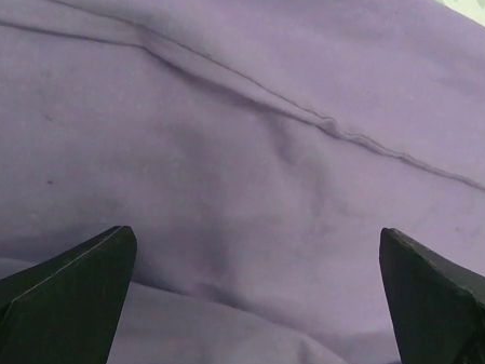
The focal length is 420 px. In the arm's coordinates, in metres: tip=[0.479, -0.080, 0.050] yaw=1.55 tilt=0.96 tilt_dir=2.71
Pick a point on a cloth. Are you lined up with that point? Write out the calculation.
Cloth: at (189, 75)
Spot straight below the gripper: (215, 224)
Error right in the picture ~ -0.013 m
Error up in the picture ~ 0.063 m
Picture right, in the arm's axes = (cos(yaw), sin(yaw)) = (cos(1.55), sin(1.55)) = (0.021, 1.000)
Picture up, in the arm's axes = (-sin(yaw), cos(yaw)) = (-1.000, 0.021)
Move = error right * picture right + error up * picture up = -0.013 * (0.021, 1.000) + 0.063 * (-1.000, 0.021) = (-0.063, -0.012) m
Target = tip + move = (0.479, -0.080) + (-0.063, -0.012) = (0.416, -0.092) m
Length of the move = sqrt((-0.063)**2 + (-0.012)**2) = 0.064 m
Lined up (within 0.02 m)? 0.064 >= 0.02, so no
